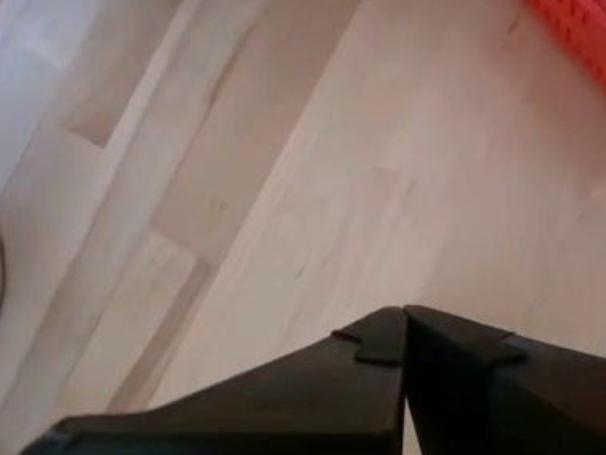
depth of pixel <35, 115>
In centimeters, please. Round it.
30
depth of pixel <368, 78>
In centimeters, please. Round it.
26
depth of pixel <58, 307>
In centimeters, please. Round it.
29
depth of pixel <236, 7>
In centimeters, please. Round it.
28
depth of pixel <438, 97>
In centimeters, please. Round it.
25
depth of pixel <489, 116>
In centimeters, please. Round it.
24
